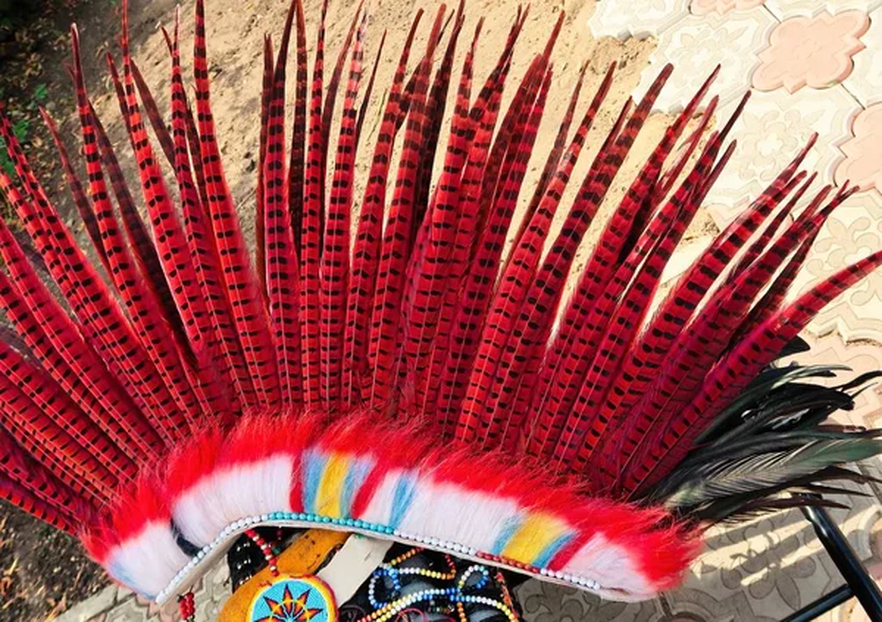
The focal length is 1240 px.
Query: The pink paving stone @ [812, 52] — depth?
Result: Around 2.10 m
